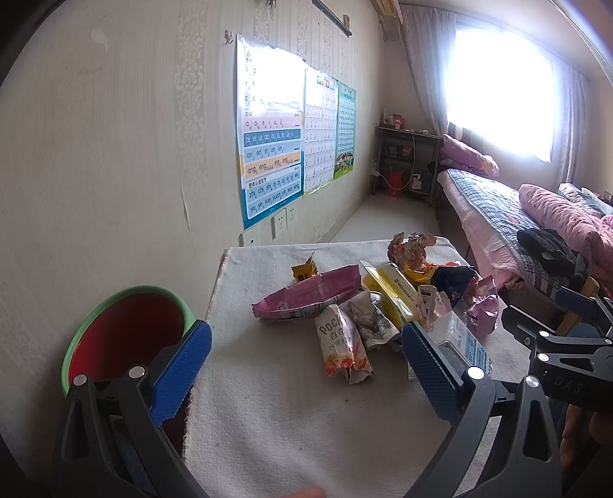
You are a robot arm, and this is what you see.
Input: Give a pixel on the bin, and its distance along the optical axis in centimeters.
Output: 127,338, 32.2 cm
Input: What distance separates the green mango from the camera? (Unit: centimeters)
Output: I'd need a view that shows the green mango, and this one doesn't.
